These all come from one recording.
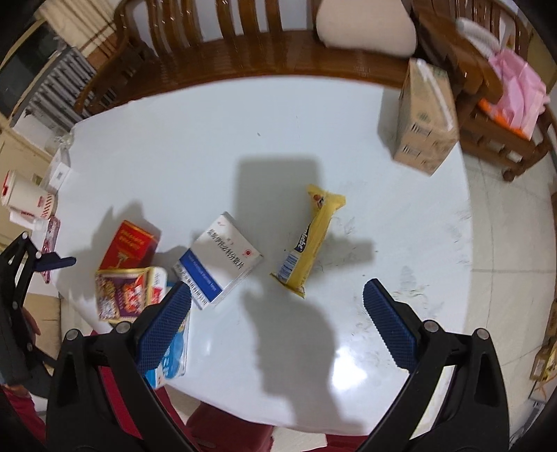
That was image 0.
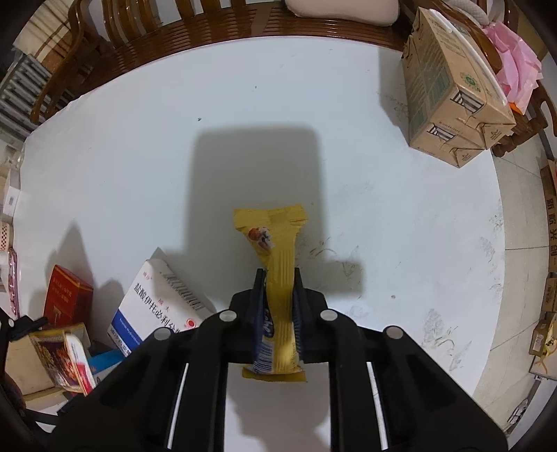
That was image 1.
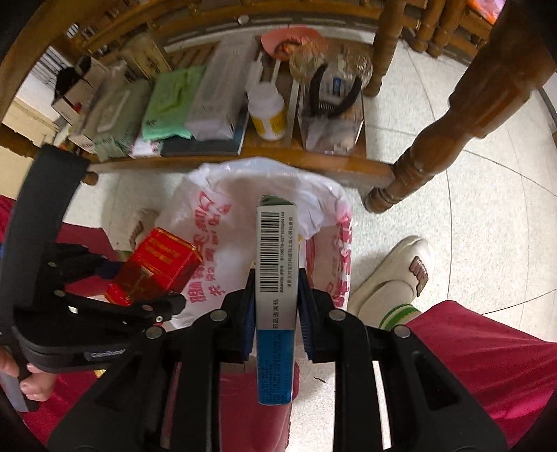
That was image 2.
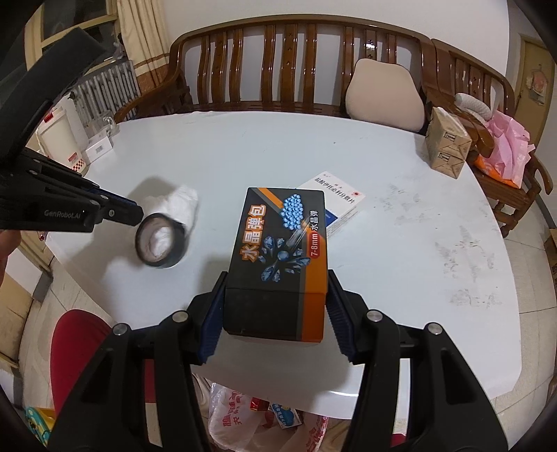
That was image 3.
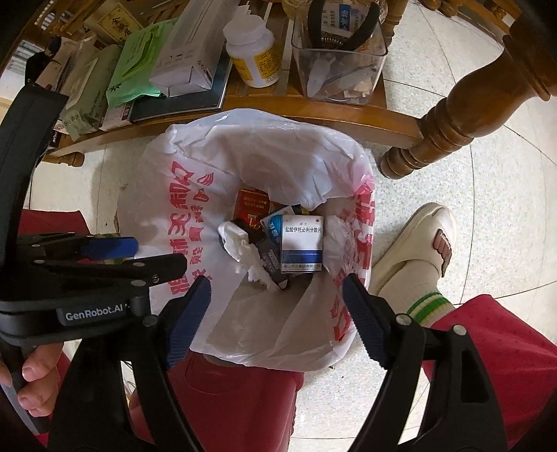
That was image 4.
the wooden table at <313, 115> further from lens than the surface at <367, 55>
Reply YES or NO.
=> YES
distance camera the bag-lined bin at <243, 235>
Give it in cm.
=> Its depth is about 32.1 cm.
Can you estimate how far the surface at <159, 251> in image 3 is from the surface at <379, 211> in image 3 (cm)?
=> Roughly 23.3 cm in a straight line.
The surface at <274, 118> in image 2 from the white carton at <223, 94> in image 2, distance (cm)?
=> They're about 9.0 cm apart.
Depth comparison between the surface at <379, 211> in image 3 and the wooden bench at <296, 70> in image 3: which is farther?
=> The wooden bench at <296, 70> in image 3 is the more distant one.
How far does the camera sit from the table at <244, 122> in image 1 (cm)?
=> Approximately 15.2 cm.
